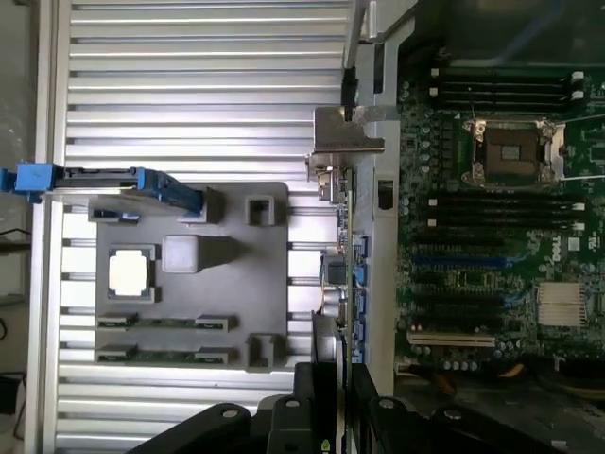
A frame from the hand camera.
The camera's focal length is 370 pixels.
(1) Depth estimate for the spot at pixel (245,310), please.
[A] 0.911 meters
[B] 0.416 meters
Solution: B
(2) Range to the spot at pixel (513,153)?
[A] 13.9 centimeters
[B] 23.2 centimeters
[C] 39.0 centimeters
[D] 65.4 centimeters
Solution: C
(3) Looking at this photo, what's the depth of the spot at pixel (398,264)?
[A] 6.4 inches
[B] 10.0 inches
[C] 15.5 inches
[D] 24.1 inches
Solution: C
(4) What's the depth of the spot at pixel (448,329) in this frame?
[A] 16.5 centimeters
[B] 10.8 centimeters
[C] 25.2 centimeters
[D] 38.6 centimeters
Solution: D
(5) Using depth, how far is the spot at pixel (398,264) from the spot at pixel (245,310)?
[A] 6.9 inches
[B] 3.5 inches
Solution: A
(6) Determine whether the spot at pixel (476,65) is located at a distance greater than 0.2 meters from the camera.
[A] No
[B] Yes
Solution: B
